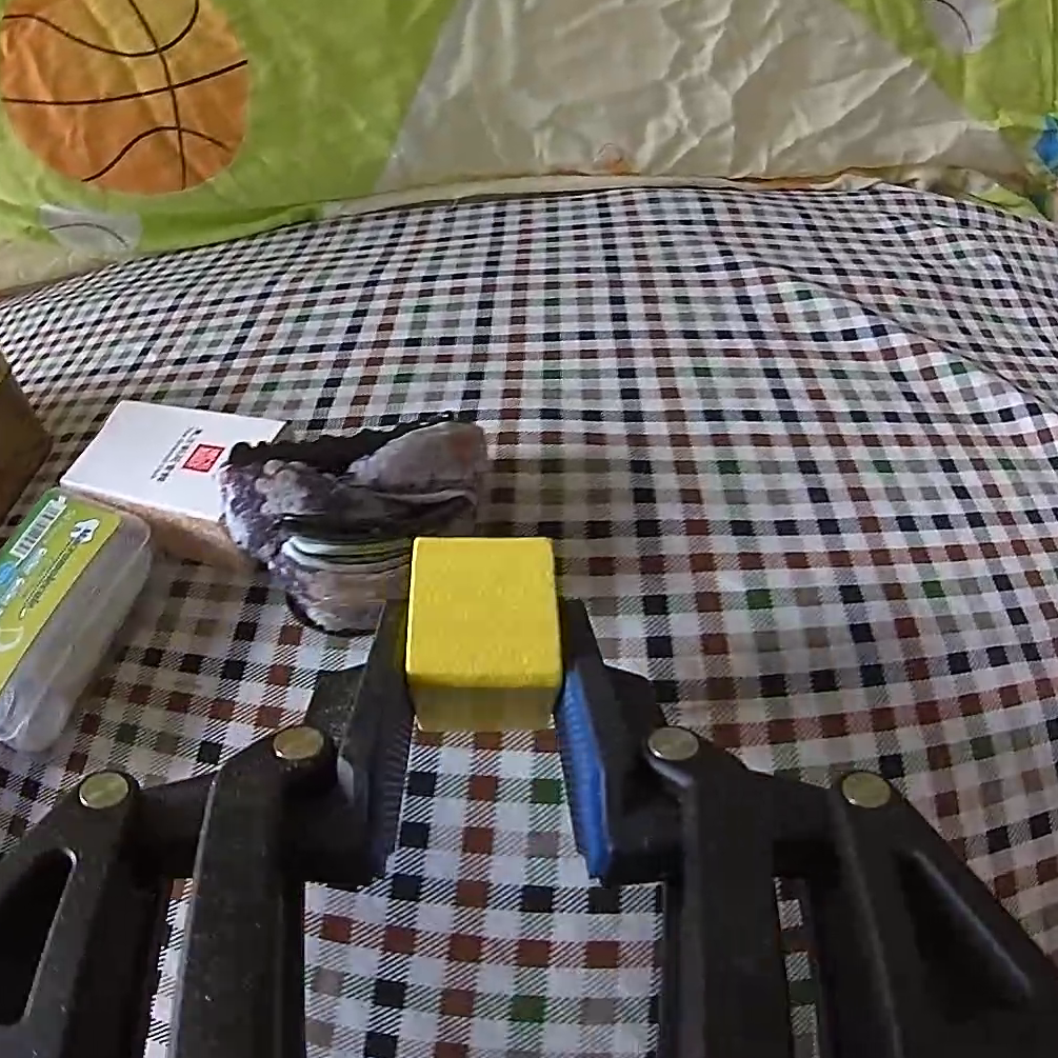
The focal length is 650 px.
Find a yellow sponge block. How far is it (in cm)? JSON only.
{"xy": [484, 660], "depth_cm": 9.7}
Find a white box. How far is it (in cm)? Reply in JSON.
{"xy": [152, 461], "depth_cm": 18.4}
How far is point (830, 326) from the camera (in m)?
0.233
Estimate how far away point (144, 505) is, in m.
0.171
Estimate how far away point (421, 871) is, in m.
0.115
